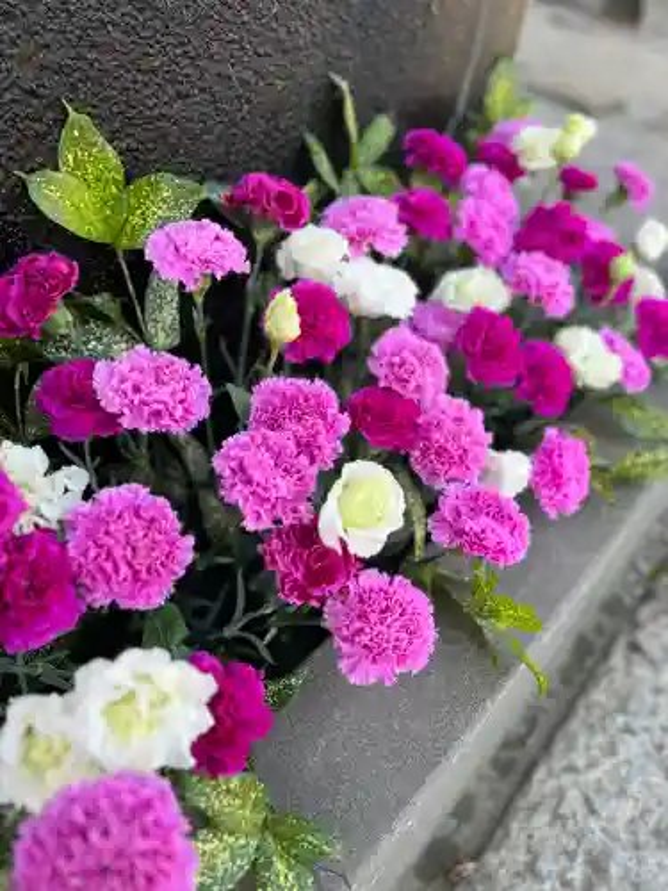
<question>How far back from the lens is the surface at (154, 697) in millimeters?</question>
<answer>720</answer>
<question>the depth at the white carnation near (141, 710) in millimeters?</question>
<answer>712</answer>
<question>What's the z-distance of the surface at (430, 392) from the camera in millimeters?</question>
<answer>939</answer>
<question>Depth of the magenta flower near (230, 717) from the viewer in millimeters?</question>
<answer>759</answer>
